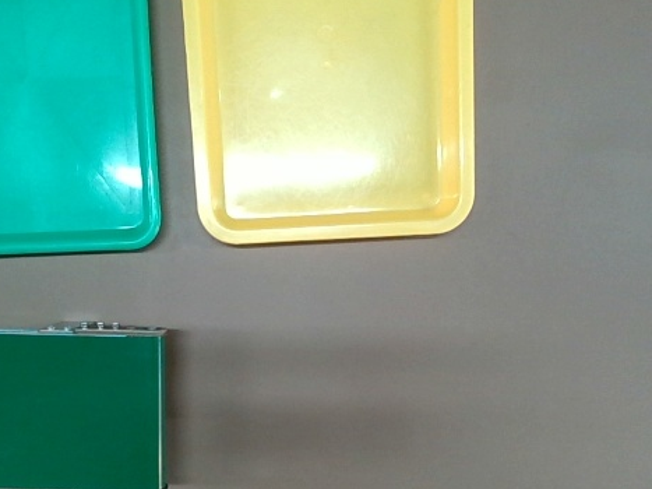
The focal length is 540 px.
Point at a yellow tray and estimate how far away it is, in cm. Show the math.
Location: (332, 85)
Endpoints: (191, 112), (472, 112)
Apparent size = 472 − 191 = 281 px
Actual size ≈ 26.6 cm
Distance from the camera = focal length × actual size ÷ apparent size = 540 × 26.6 ÷ 281 = 51.1 cm
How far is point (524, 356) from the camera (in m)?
0.56
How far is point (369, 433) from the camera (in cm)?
57.1
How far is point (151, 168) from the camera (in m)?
0.52
